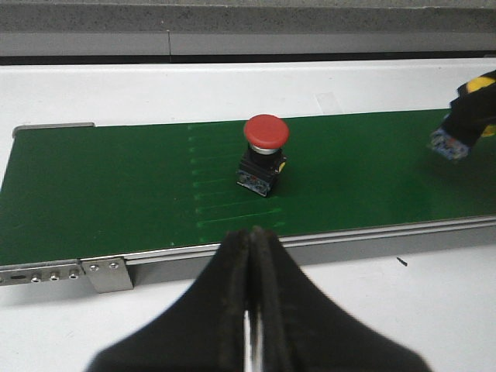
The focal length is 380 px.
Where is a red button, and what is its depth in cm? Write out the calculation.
Position in the image: (266, 131)
Endpoints: (244, 131), (288, 131)
Apparent size = 288 - 244 = 44 px
Actual size: about 3.7 cm
Depth = focal length * actual size / apparent size = 380 * 3.7 / 44 = 32.0 cm
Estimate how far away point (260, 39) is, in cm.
57.1
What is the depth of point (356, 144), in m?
0.42
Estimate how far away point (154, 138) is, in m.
0.40
